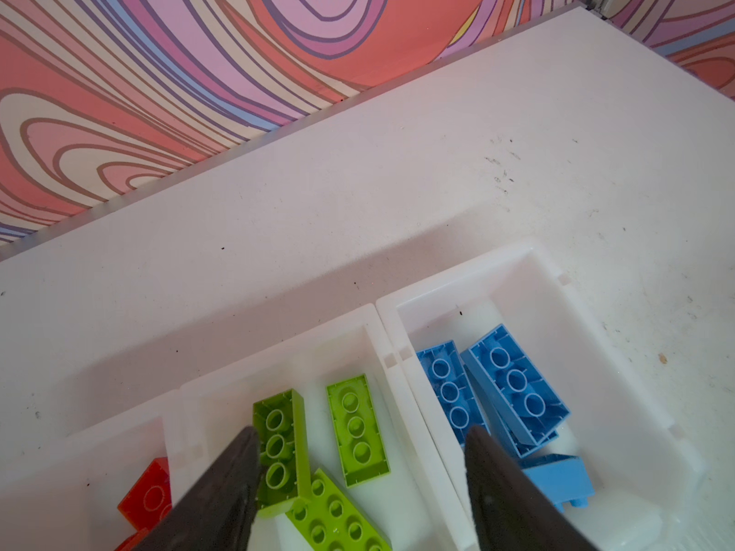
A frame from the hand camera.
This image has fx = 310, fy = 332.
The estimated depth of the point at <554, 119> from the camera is 37.1 centimetres.
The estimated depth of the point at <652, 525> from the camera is 17.8 centimetres.
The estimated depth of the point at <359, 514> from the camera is 19.7 centimetres.
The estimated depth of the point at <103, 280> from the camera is 29.3 centimetres.
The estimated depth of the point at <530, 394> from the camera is 19.9 centimetres.
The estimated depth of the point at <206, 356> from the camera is 26.2 centimetres.
